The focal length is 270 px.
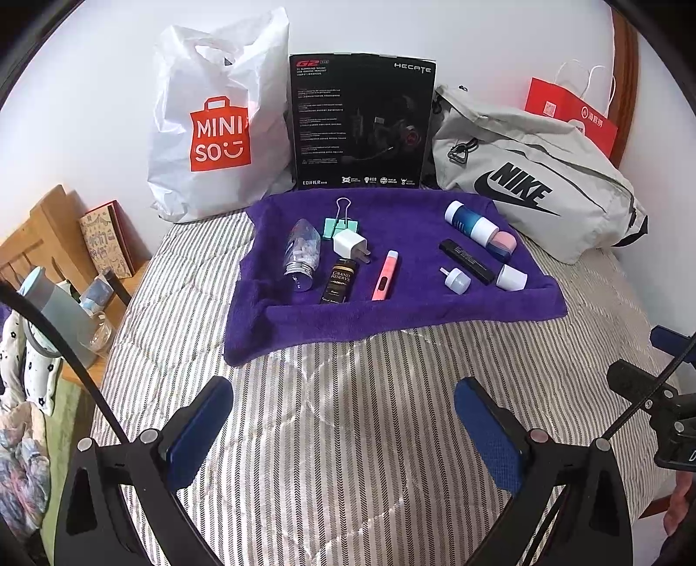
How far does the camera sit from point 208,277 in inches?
11.82

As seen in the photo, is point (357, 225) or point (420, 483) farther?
point (357, 225)

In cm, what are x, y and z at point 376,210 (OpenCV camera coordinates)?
(4.6, -13.0, 36.3)

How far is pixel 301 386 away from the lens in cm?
21.9

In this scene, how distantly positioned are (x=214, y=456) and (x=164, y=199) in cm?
37.3

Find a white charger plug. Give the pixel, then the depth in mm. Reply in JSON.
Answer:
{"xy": [349, 243], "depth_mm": 286}

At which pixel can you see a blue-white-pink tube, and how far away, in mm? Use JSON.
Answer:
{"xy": [478, 229], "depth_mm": 313}

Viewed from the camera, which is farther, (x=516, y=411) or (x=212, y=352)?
(x=212, y=352)

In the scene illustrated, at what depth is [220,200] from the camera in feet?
1.141

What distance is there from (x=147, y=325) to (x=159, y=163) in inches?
9.64

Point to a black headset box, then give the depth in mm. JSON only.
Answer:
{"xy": [360, 122], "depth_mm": 333}

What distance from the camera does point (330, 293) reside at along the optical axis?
0.263 metres

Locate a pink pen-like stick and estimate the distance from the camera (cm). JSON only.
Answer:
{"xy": [385, 275], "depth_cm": 27.2}

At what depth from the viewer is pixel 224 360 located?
0.696 feet

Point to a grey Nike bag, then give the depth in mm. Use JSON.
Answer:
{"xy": [535, 183], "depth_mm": 290}

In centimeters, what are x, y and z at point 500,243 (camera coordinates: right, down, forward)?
(20.2, -7.6, 29.9)

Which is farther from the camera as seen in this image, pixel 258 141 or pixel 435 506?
pixel 258 141

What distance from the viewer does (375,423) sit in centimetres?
19.8

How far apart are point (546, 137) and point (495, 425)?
45.1cm

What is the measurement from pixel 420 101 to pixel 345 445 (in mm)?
441

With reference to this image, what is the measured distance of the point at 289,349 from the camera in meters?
0.240

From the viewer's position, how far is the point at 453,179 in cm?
38.9

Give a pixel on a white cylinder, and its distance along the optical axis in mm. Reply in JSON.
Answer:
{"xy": [511, 277], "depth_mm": 261}
